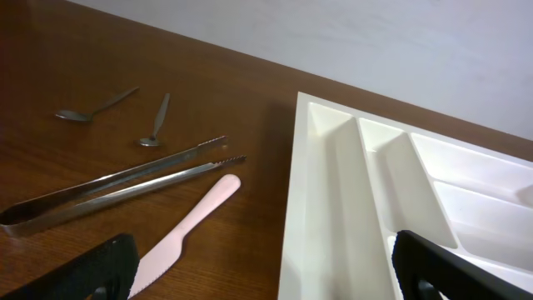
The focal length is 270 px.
To be in line with the pink knife, the fingertips should slide 3.5 inches to the left.
The spoon at x=67, y=115 is located 13.2 inches from the end effector's fingertips.
Judging by the wrist camera, the tool tip reaches alignment with the pink knife by moving down.
For the fingertips to be even with the pink knife, the arm must advance 3.5 inches.
